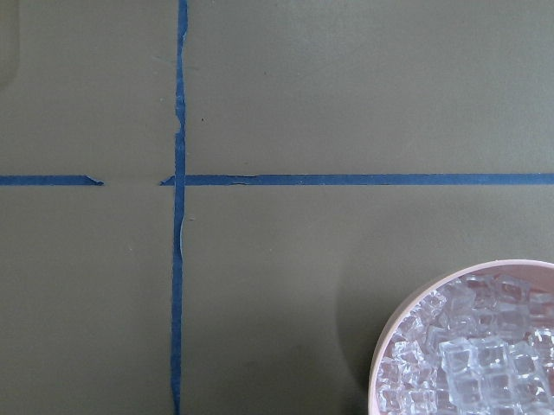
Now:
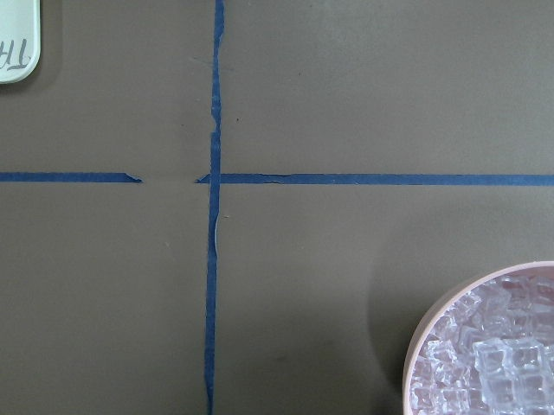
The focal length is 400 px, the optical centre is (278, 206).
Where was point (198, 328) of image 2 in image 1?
[164, 335]
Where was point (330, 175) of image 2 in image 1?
[297, 175]
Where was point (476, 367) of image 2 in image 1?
[443, 367]
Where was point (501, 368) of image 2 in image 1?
[467, 368]
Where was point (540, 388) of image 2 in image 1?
[506, 387]
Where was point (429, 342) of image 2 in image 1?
[397, 343]
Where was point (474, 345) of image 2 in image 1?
[440, 345]
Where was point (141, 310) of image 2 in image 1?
[104, 318]
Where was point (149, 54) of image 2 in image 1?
[110, 53]
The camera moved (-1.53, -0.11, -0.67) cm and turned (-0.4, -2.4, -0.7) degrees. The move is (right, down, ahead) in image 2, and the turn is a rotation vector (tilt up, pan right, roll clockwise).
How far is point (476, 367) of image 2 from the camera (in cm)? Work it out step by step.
In image 1: (443, 367)
Lens distortion: small
Corrected for the turn = (443, 367) rotated by (0.4, 2.4, 0.7) degrees = (460, 369)
Disparity in x = 460 - 476 = -16 px
Pixels from centre = 460 - 278 = 182 px
Depth = (focal length × move right - pixels from centre × move ahead) / disparity = (400 × (-1.53) - 182 × (-0.67)) / (-16) = (-612 - (-121.94)) / (-16) = -490.06 / (-16) = 30.6 cm
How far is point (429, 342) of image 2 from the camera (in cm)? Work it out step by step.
In image 1: (397, 343)
Lens distortion: small
Corrected for the turn = (397, 343) rotated by (0.4, 2.4, 0.7) degrees = (413, 343)
Disparity in x = 413 - 429 = -16 px
Pixels from centre = 413 - 278 = 135 px
Depth = (focal length × move right - pixels from centre × move ahead) / disparity = (400 × (-1.53) - 135 × (-0.67)) / (-16) = (-612 - (-90.45)) / (-16) = -521.55 / (-16) = 32.6 cm
